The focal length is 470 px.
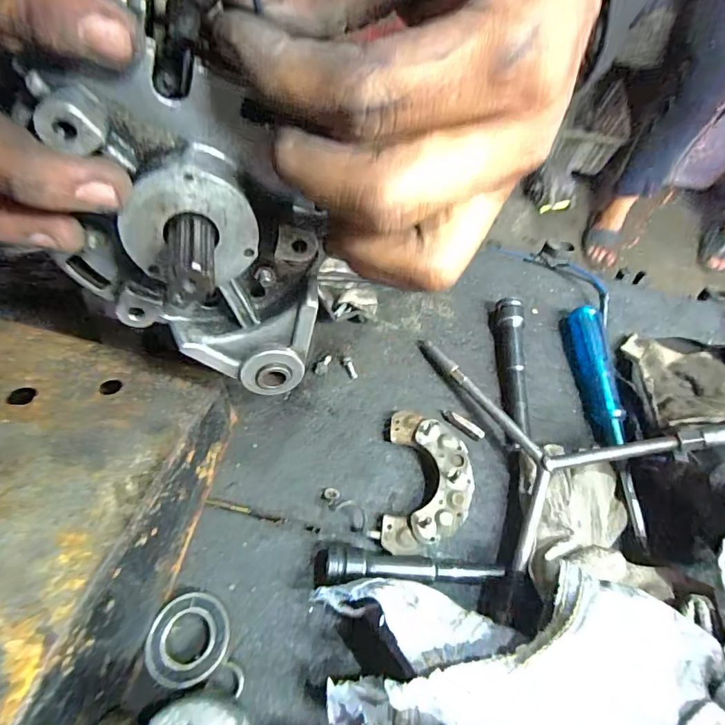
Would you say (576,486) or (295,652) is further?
(576,486)

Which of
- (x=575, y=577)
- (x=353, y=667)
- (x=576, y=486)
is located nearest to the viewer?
(x=575, y=577)

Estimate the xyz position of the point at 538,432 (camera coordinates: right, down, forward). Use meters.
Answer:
(0.131, 0.052, 0.348)

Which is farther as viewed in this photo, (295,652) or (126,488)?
(295,652)

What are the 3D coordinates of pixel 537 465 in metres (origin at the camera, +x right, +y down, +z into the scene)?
(0.118, 0.070, 0.314)

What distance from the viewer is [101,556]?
0.635ft

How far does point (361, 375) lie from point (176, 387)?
14.9cm

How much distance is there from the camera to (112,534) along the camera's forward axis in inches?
7.90

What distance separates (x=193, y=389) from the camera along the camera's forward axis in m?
0.264

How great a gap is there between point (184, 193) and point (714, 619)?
324 millimetres

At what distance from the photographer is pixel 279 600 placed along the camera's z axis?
0.941 ft

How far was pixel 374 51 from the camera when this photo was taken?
4.50 inches

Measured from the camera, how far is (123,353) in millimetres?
275

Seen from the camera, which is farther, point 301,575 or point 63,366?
point 301,575

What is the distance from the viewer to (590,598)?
0.759 ft

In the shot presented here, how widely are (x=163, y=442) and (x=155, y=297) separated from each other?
3.64 inches

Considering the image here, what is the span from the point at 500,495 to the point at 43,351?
0.305 meters

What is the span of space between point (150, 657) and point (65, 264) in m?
0.215

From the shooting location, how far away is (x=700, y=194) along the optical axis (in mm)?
1823

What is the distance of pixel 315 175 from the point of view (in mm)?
132

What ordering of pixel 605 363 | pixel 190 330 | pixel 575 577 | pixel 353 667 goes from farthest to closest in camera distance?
pixel 605 363
pixel 353 667
pixel 575 577
pixel 190 330

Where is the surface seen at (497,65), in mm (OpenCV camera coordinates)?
(33, -74, 116)

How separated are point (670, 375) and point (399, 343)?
0.232 metres
